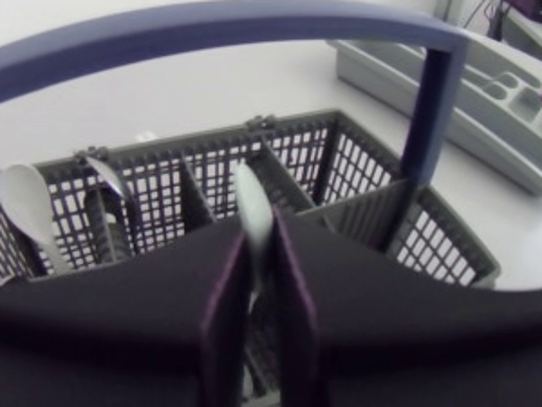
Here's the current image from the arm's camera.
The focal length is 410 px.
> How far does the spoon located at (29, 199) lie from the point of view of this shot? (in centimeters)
approx. 18.1 centimeters
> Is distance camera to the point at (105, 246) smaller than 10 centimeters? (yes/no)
no
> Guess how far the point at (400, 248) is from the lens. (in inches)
approx. 9.6 inches
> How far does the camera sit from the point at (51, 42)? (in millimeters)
approx. 85 millimeters
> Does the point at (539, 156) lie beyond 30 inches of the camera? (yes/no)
no
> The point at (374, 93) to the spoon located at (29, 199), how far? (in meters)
approx. 0.438 meters
